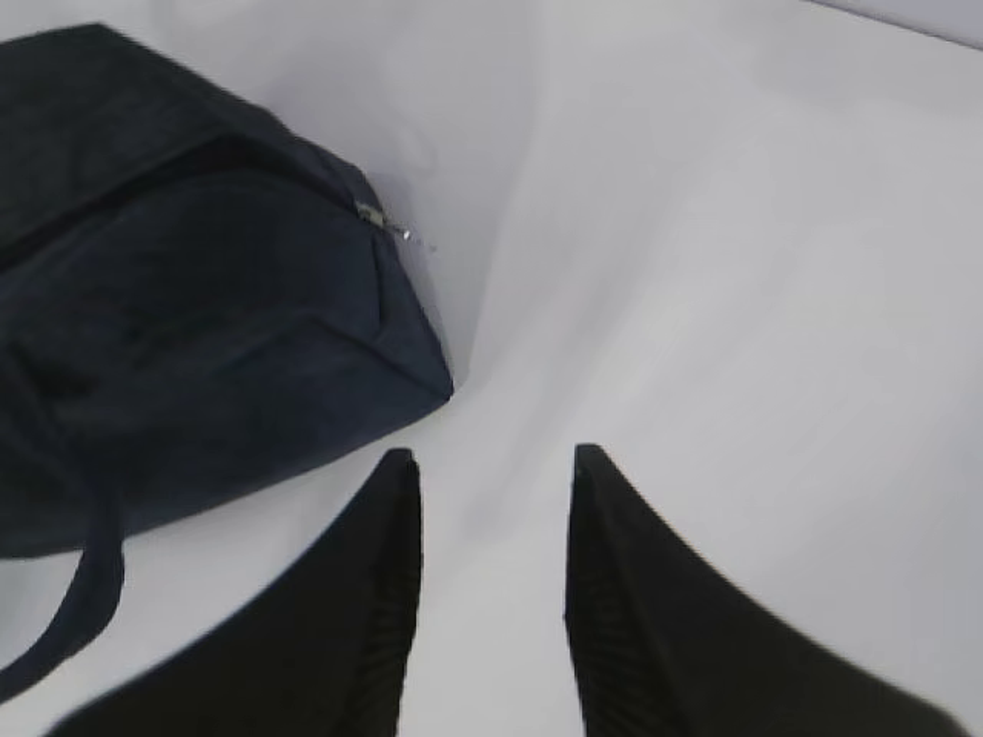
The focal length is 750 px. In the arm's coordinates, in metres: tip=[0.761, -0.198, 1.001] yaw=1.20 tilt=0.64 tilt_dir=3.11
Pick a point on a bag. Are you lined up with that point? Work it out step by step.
Bag: at (186, 277)
Going straight down, the gripper lands at: (597, 477)
Offset right in the image ≈ -0.112 m
Offset up in the image ≈ 0.064 m
Image right, in the arm's axes = (cos(yaw), sin(yaw)) = (cos(1.20), sin(1.20)) = (0.362, 0.932)
Image up, in the arm's axes = (-sin(yaw), cos(yaw)) = (-0.932, 0.362)
Move = offset right · image right + offset up · image up = -0.112 · (0.362, 0.932) + 0.064 · (-0.932, 0.362) = (-0.100, -0.081) m
Target = tip + move = (0.761, -0.198) + (-0.100, -0.081) = (0.661, -0.279) m
Length of the move = √((-0.100)² + (-0.081)²) = 0.129 m
Lined up (within 0.02 m)? 0.129 ≥ 0.02, so no
